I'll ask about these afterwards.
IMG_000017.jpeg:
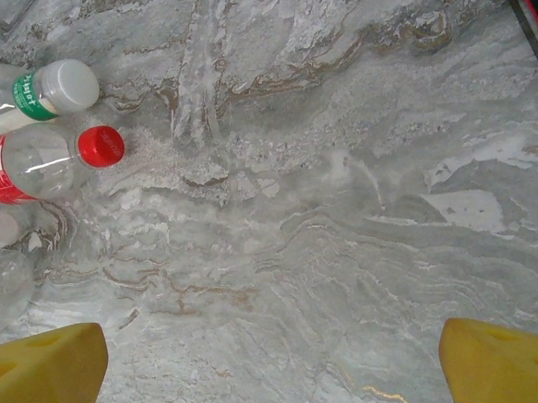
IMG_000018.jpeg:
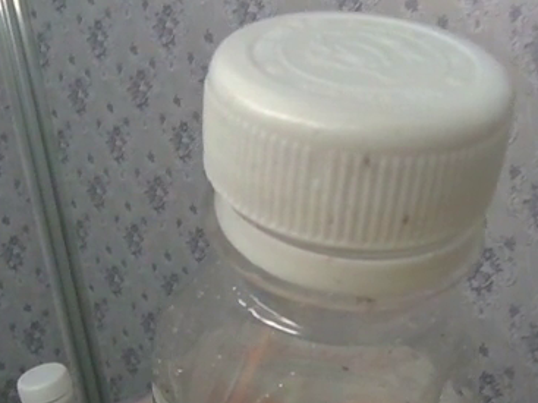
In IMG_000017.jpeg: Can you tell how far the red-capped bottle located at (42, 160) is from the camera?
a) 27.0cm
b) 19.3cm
a)
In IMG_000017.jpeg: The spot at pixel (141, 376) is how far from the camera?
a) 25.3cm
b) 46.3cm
a)
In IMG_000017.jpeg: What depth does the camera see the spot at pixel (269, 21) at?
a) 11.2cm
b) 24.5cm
b)
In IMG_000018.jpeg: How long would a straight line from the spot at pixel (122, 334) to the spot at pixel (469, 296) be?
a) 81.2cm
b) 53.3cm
b)
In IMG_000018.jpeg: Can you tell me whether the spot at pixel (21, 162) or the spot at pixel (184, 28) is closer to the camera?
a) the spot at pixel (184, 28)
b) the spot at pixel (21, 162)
a)
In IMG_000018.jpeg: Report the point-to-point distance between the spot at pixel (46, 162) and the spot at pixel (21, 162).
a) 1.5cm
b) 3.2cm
b)
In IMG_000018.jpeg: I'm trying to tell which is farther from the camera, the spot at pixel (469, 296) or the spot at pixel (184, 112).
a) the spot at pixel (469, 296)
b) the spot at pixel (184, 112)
b)
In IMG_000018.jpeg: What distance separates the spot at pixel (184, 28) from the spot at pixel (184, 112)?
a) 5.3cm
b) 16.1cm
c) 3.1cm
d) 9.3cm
d)
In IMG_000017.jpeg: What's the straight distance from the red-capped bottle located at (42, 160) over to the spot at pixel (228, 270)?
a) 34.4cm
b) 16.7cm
b)
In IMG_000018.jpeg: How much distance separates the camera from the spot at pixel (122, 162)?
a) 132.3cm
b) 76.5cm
b)
